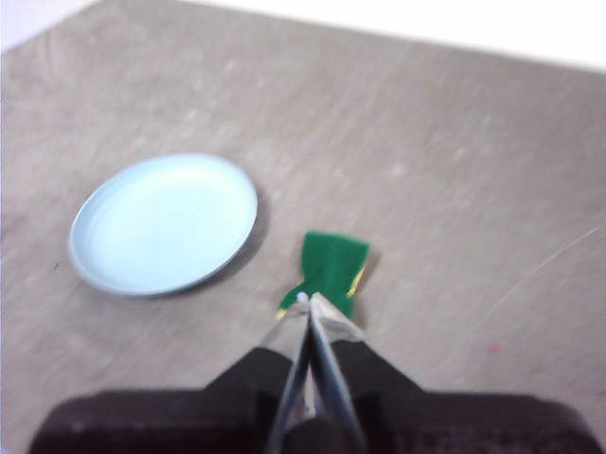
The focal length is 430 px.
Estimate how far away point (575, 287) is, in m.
0.420
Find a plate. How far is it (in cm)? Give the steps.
Location: (164, 223)
Opposite edges: (70, 256), (255, 194)
Size in pixels = sqrt((255 - 70)^2 + (256 - 194)^2) = 195 px
True size: about 20.4 cm
Depth = focal length * true size / size in pixels = 430 * 20.4 / 195 = 45.0 cm
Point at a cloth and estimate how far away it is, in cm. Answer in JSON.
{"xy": [331, 265], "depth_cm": 41.0}
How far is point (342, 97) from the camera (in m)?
0.659
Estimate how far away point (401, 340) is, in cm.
39.4
